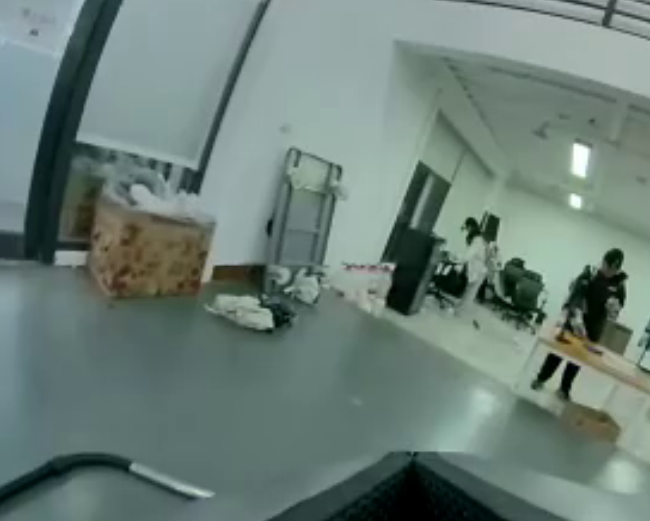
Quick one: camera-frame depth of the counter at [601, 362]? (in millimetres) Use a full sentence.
In this image, the depth of the counter at [601, 362] is roughly 2085 mm.
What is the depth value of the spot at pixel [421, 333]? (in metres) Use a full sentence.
In this image, the depth of the spot at pixel [421, 333] is roughly 3.839 m.
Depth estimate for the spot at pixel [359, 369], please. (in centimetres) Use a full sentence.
The range from the camera to the spot at pixel [359, 369] is 202.2 cm.
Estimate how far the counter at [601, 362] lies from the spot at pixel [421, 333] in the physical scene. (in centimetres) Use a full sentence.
The 3D distance between the spot at pixel [421, 333] and the counter at [601, 362] comes to 198.8 cm.
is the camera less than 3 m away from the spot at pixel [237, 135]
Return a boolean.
True
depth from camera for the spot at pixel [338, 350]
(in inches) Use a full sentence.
The estimated depth of the spot at pixel [338, 350] from the camera is 86.3 in.
